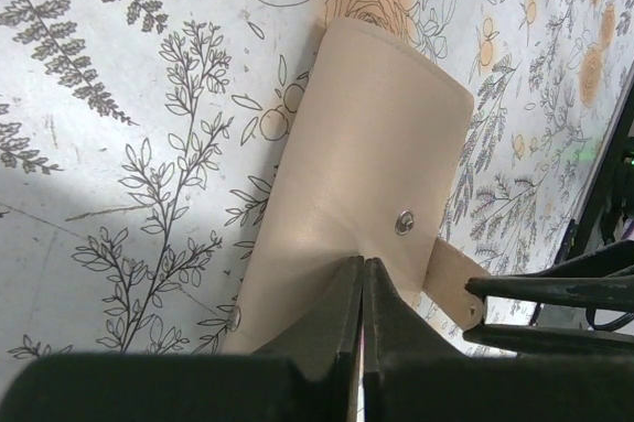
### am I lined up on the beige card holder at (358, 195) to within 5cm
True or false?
true

